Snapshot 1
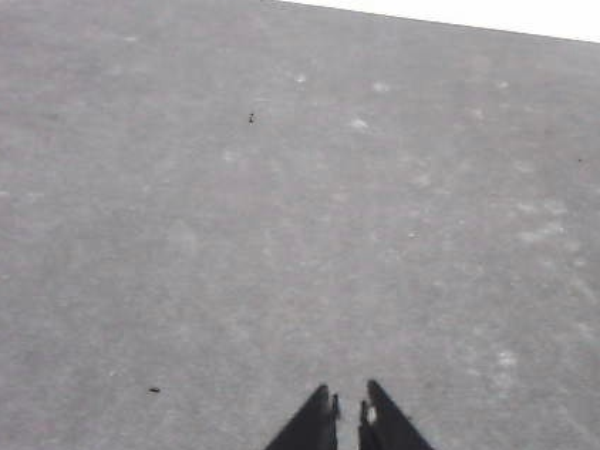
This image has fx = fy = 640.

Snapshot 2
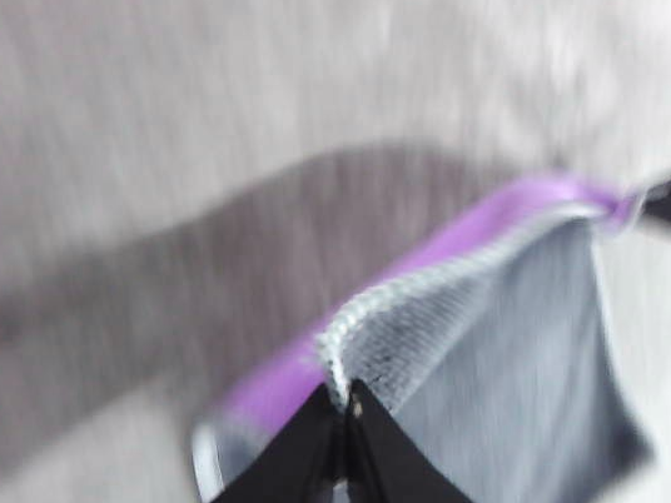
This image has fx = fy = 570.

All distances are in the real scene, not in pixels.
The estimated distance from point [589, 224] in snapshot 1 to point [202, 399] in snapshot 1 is 26.8 cm.
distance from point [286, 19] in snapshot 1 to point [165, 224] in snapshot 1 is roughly 37.9 cm
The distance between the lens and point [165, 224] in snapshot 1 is 35.4 cm.
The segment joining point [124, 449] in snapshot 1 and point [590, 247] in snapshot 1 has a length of 28.0 cm.
